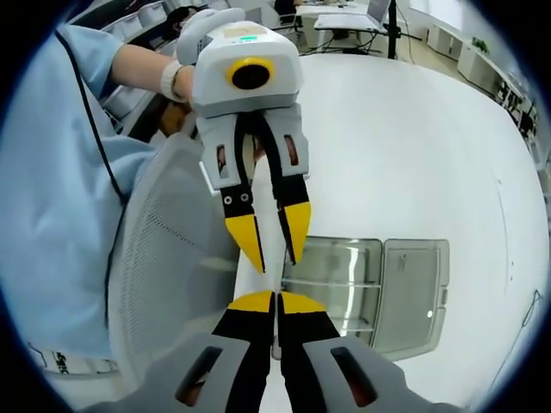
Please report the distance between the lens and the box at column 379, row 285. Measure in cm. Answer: Approximately 17.7 cm.
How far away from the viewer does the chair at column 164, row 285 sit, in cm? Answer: Approximately 22.1 cm.
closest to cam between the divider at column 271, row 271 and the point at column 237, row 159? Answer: The point at column 237, row 159.
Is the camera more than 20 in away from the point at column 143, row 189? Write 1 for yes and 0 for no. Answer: 0
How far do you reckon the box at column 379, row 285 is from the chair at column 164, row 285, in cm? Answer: Approximately 29.3 cm.
